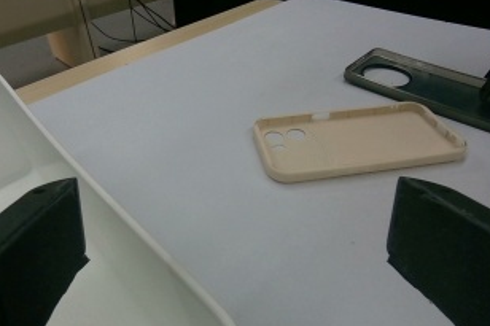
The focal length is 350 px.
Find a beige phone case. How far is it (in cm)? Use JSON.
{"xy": [336, 143], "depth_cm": 31.0}
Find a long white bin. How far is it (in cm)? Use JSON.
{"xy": [134, 310], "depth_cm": 20.2}
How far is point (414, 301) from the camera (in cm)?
19.9
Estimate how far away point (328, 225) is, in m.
0.245
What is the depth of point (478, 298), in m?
0.070
